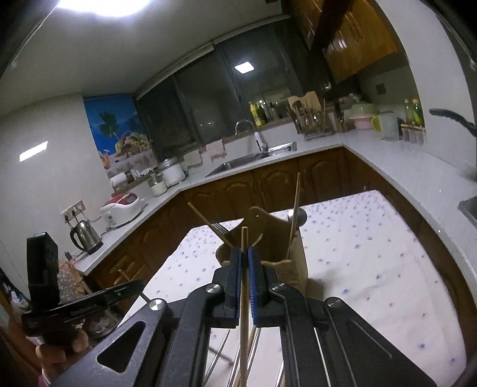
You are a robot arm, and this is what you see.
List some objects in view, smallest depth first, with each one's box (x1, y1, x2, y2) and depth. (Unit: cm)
- metal spoon: [287, 207, 307, 228]; 30.5 cm
- brown utensil holder: [216, 207, 308, 294]; 32.8 cm
- white and red rice cooker: [100, 193, 142, 227]; 111.6 cm
- yellow bottle: [249, 102, 262, 127]; 160.2 cm
- stainless steel sink: [206, 142, 296, 177]; 169.8 cm
- white electric pot: [158, 157, 186, 187]; 183.6 cm

